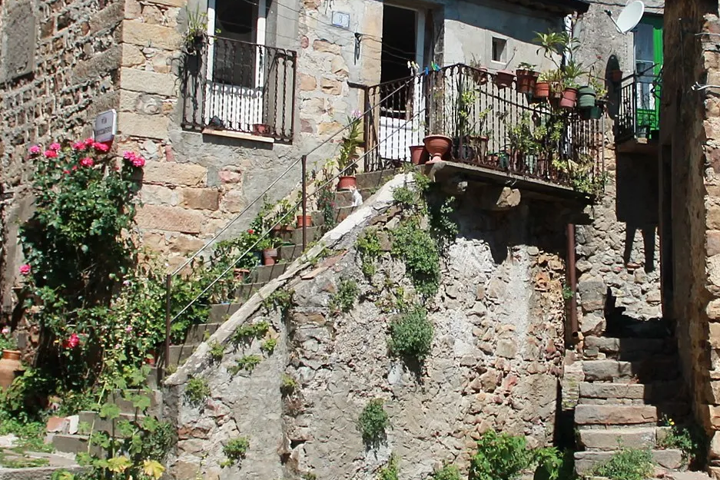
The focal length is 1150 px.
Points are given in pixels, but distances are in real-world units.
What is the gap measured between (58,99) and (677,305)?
8106 mm

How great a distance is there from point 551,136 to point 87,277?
6161 millimetres

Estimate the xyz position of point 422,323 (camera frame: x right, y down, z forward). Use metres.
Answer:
(0.72, 0.95, 13.07)

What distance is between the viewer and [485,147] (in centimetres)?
1445

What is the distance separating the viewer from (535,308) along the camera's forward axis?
1471 cm

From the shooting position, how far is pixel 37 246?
1382 cm

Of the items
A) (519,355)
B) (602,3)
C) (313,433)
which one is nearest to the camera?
(313,433)

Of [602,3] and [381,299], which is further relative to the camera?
[602,3]

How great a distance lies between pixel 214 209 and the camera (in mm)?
14152

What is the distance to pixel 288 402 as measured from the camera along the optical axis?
12.2 m

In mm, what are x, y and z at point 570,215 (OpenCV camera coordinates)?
(2839, -331, 15269)

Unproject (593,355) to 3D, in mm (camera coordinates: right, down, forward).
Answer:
(2470, 1225, 12005)

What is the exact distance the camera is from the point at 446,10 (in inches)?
642

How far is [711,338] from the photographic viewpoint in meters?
10.4

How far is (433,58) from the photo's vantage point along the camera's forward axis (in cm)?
1630

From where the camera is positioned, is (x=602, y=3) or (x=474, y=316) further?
(x=602, y=3)

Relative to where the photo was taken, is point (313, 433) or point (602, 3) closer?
point (313, 433)

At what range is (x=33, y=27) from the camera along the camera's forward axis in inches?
611

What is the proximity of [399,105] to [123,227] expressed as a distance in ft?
15.3

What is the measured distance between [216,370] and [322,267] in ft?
5.28

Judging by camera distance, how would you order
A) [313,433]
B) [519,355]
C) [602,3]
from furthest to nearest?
[602,3]
[519,355]
[313,433]

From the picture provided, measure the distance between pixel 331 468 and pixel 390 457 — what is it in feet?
2.79

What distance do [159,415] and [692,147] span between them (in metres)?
5.91
